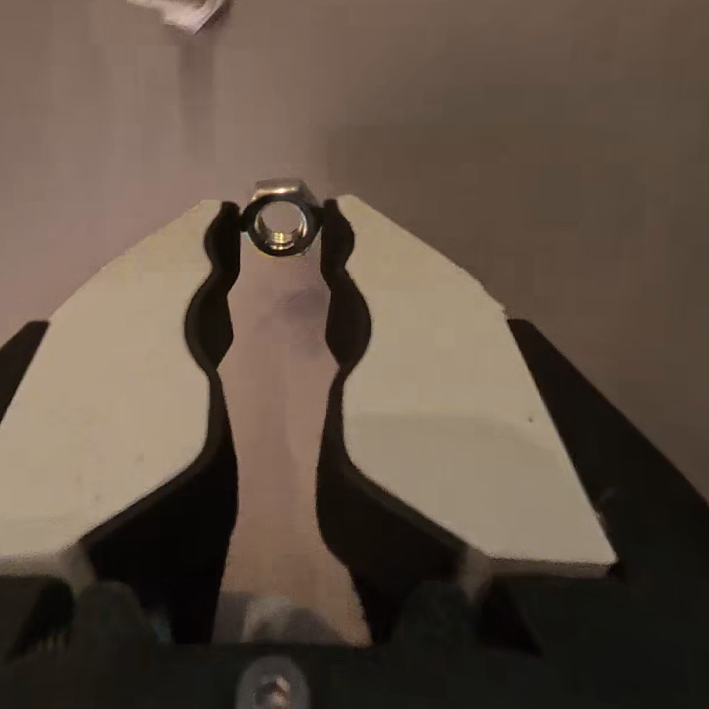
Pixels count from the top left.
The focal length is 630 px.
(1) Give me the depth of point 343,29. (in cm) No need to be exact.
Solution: 15 cm
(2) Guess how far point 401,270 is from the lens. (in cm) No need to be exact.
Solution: 10 cm
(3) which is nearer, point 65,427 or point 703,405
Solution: point 65,427
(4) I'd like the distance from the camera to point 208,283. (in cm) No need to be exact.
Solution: 10 cm
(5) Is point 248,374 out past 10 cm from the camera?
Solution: yes
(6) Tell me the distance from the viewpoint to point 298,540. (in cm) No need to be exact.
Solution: 22 cm
